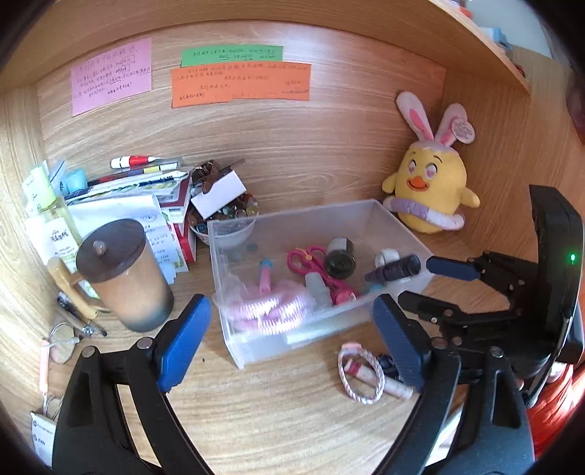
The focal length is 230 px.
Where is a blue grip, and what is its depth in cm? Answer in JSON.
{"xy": [264, 276], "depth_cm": 21.8}
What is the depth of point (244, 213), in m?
0.32
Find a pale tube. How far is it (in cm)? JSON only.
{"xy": [396, 388], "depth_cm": 17.4}
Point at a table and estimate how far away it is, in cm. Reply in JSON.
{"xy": [278, 413], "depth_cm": 16.7}
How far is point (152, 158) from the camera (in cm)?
26.5
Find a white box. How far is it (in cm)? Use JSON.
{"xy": [218, 194], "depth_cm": 28.5}
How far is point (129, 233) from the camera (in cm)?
18.5
